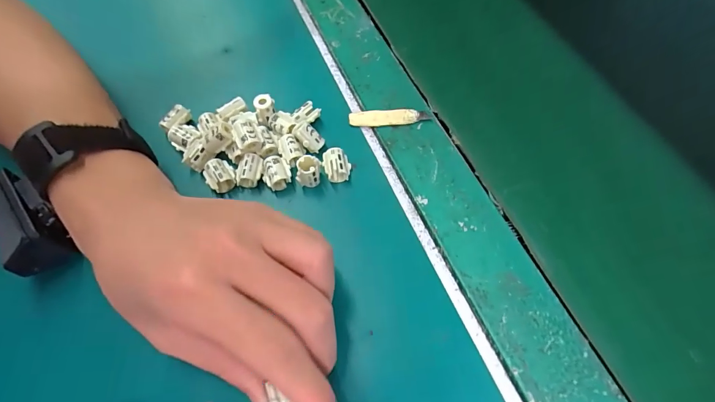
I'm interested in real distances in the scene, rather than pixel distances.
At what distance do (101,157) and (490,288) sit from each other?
0.815ft

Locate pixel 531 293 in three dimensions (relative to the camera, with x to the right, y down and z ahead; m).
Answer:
(0.107, 0.057, 0.232)

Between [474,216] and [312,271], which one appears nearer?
[312,271]

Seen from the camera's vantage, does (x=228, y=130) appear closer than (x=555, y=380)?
No

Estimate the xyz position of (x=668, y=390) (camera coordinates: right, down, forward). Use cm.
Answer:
(17.3, 10.5, 21.1)

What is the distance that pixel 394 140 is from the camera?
0.289 meters

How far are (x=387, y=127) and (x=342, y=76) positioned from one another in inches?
2.60

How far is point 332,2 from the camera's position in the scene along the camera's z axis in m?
0.360

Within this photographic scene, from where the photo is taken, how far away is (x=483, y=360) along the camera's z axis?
8.67 inches

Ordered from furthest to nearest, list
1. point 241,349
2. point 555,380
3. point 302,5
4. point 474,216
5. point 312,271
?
point 302,5, point 474,216, point 555,380, point 312,271, point 241,349

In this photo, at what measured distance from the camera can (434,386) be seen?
0.223 metres

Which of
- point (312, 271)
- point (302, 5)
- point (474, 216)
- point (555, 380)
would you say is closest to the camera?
point (312, 271)

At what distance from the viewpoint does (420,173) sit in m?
0.275

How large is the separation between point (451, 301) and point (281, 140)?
6.39 inches

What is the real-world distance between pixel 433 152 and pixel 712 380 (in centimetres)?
20.7

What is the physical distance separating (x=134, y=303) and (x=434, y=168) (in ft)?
0.660

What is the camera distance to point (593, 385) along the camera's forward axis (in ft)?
0.682

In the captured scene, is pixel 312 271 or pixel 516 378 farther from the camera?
pixel 516 378

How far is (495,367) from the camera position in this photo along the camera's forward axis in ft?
0.713

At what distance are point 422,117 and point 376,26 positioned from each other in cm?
11.8

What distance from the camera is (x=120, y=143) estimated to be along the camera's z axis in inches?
9.30

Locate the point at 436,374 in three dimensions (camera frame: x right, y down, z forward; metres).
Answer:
(0.047, 0.103, 0.225)

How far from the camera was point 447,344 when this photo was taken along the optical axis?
0.750 ft
